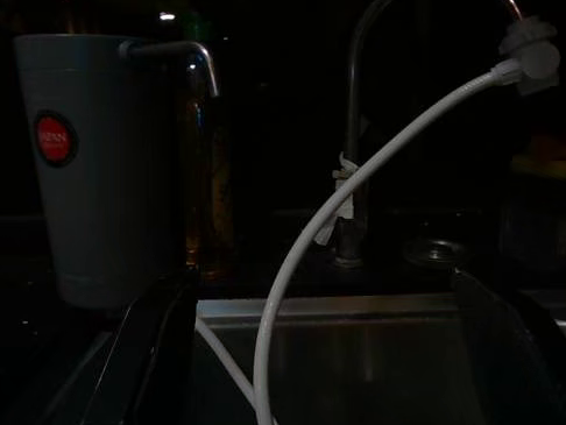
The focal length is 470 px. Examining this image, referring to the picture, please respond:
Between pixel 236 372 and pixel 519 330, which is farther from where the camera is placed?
pixel 236 372

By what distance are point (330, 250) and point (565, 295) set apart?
10.07 inches

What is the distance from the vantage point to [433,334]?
1.529 ft

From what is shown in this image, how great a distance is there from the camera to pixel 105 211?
1.356ft

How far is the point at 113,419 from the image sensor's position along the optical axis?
6.3 cm

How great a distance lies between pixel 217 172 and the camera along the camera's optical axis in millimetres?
483

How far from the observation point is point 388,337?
467mm

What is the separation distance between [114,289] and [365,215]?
0.833 feet

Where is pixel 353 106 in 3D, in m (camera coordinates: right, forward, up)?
(0.072, 0.480, 0.109)

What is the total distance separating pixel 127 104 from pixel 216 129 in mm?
100

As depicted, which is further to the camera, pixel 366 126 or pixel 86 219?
pixel 366 126

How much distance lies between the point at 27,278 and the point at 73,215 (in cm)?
15.3

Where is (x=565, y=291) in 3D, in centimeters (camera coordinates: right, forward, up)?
(30.1, 49.6, -8.5)

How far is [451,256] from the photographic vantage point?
0.531m

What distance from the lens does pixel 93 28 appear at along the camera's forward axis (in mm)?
522

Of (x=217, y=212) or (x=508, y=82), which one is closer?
(x=508, y=82)

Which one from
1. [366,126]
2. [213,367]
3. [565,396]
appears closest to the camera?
[565,396]

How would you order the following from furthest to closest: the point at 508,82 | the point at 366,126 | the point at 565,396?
the point at 366,126 > the point at 508,82 > the point at 565,396

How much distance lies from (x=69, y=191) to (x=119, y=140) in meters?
0.063

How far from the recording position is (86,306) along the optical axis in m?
0.441

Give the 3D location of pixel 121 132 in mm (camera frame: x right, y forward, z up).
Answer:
(-138, 401, 69)

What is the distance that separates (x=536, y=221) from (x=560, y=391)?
0.505 m

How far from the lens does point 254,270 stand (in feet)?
1.732
